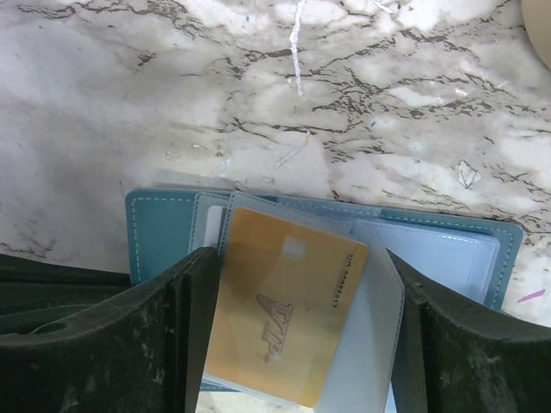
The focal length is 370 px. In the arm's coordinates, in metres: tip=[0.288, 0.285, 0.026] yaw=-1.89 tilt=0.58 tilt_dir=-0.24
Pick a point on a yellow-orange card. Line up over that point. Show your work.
Yellow-orange card: at (285, 310)
Spot straight below the gripper: (294, 256)
Gap right in the image ≈ -0.003 m
Gap up in the image ≈ -0.023 m
Image right, in the arm's axes = (cos(yaw), sin(yaw)) = (cos(-1.89), sin(-1.89)) = (-0.314, -0.949)
Image up, in the arm's axes = (-sin(yaw), cos(yaw)) = (0.949, -0.314)
Move = gap right × image right + gap up × image up = -0.003 × (-0.314, -0.949) + (-0.023) × (0.949, -0.314) = (-0.021, 0.010) m
Target = tip + move = (0.288, 0.285) + (-0.021, 0.010) = (0.267, 0.295) m
Distance to move = √((-0.021)² + 0.010²) = 0.023 m
Lined up before moving (within 0.02 m)? 0.023 ≥ 0.02, so no
